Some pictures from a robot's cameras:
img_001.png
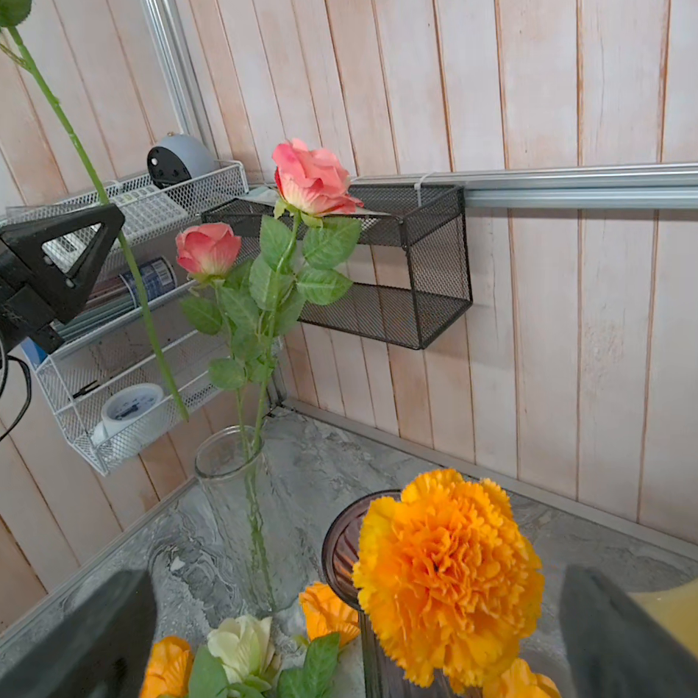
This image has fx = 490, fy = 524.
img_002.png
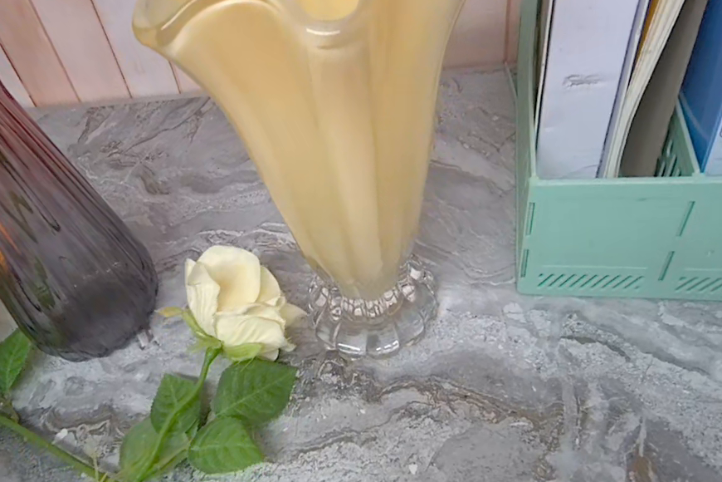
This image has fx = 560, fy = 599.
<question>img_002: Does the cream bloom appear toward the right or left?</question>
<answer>Left</answer>
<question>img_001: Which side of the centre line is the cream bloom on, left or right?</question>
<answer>Left</answer>
